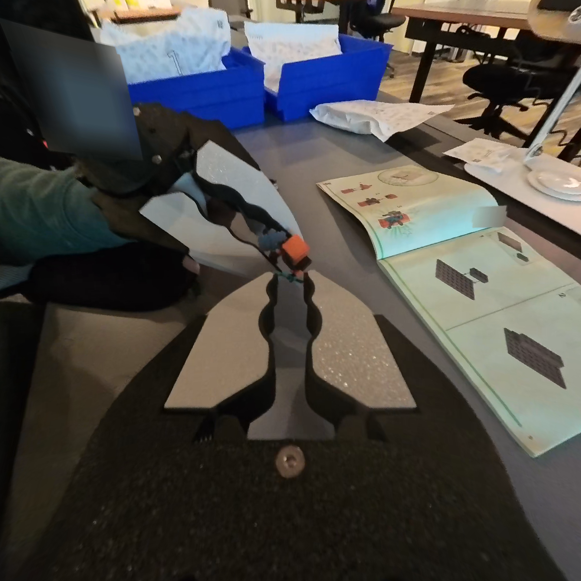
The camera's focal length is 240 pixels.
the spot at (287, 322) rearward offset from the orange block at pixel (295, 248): 9.9 cm.
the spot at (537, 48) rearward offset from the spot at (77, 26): 103.7 cm.
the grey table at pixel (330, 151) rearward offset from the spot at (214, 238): 31.6 cm.
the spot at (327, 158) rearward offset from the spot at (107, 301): 19.8 cm.
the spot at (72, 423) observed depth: 19.0 cm.
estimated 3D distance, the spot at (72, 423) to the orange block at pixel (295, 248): 22.0 cm.
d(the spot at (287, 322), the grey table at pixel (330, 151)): 38.0 cm.
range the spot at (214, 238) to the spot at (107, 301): 17.8 cm.
